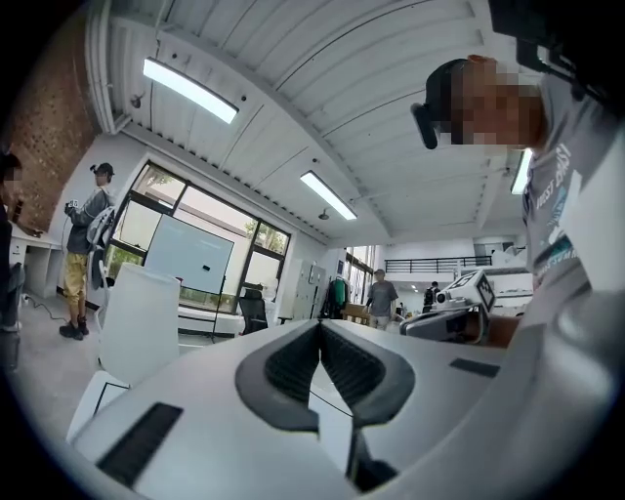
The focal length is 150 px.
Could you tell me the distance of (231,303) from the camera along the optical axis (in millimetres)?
2653

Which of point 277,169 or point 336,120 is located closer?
point 336,120

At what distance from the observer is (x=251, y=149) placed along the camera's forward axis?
1753 mm

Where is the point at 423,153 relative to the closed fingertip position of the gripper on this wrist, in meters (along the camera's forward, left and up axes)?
(1.205, -1.265, 1.187)

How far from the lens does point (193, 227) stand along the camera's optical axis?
1747mm

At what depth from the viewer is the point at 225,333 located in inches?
84.89

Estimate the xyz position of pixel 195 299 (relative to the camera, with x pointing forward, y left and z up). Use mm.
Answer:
(2175, 2163, -898)

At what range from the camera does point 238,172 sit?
88.03 inches

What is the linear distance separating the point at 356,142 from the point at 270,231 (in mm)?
2598

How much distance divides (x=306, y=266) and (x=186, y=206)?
8.810ft

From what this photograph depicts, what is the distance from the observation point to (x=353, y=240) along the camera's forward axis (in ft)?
13.015

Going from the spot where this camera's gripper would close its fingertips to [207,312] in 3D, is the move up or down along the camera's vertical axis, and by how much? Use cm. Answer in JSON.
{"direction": "down", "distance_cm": 107.4}

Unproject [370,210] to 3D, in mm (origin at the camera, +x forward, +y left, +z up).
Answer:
(2384, -951, 678)

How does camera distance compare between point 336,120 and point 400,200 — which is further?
point 400,200

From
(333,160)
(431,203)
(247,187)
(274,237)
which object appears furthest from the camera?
(274,237)

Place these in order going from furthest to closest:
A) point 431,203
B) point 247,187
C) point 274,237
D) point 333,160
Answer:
point 274,237 → point 247,187 → point 431,203 → point 333,160

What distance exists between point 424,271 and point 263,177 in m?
4.834

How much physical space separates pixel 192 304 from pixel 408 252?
5740 mm

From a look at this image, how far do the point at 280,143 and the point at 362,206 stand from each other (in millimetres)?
1754

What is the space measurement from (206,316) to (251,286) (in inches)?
43.99

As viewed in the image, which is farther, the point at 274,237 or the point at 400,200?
the point at 274,237

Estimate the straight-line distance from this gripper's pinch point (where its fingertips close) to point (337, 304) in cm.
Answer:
403.9

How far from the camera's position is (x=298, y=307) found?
9.972 ft

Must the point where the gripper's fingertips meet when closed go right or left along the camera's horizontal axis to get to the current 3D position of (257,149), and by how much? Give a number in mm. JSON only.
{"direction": "left", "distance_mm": 812}

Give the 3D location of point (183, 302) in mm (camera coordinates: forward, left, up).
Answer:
(2003, 2324, -924)

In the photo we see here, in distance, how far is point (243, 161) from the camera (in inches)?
78.13

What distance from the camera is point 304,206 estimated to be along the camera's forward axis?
3009 millimetres
